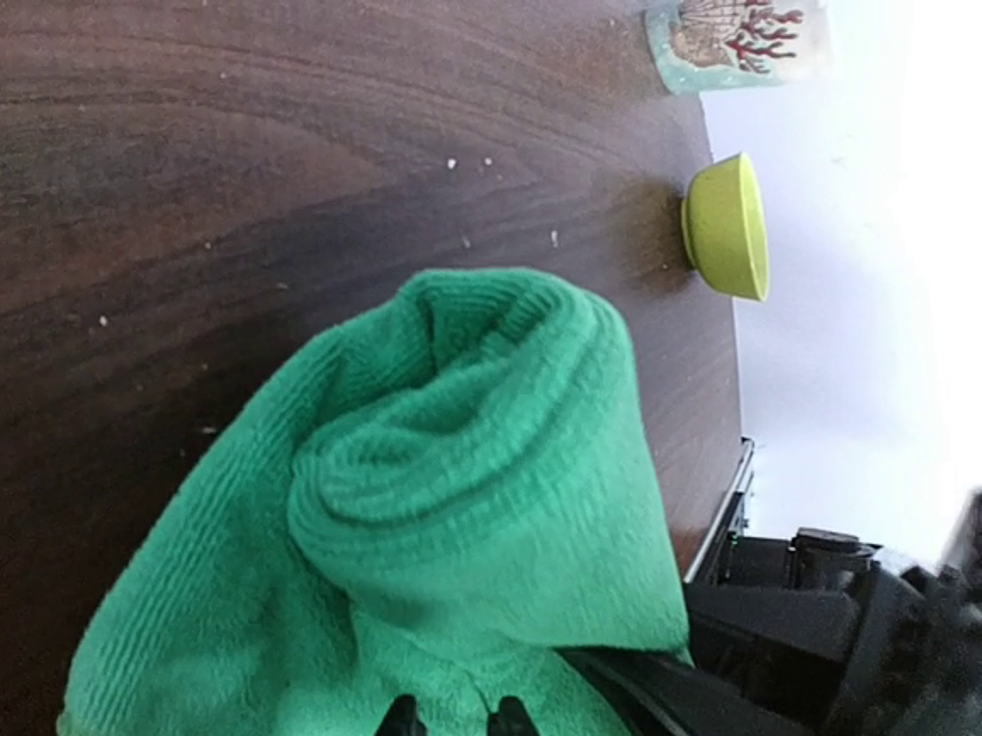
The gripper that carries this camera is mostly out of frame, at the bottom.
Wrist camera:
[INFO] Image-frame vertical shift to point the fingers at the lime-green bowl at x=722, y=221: Up
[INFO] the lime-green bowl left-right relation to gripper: Right
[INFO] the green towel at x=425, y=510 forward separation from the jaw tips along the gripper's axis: 1.0 cm
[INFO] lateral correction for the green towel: Left: 0.5 cm
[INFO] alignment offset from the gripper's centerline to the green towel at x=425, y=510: Left: 0.5 cm and up: 3.9 cm
